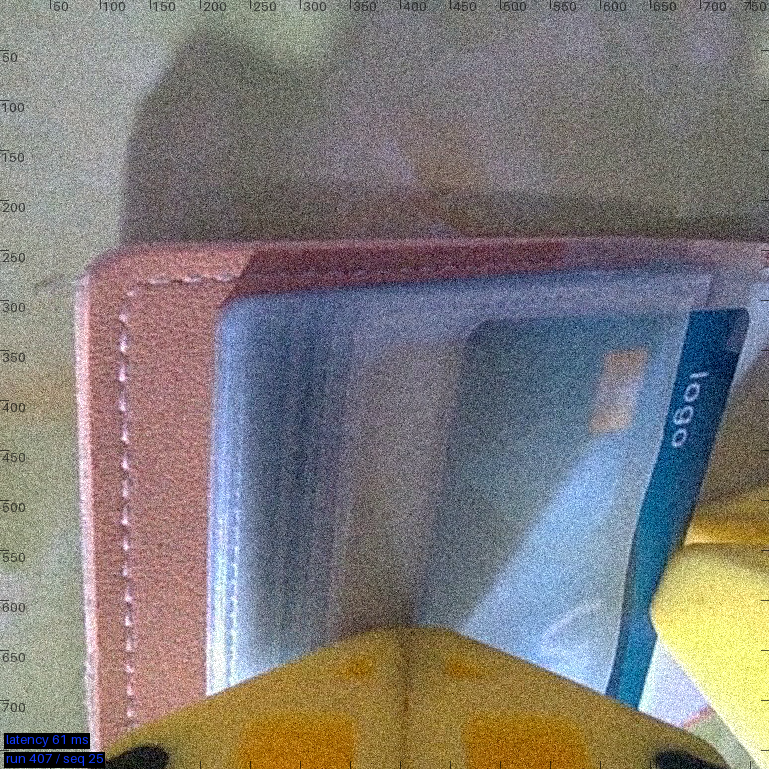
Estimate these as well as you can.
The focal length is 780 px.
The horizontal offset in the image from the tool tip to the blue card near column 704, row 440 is 44 millimeters right.
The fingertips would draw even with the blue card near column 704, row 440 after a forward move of 28 millimeters.
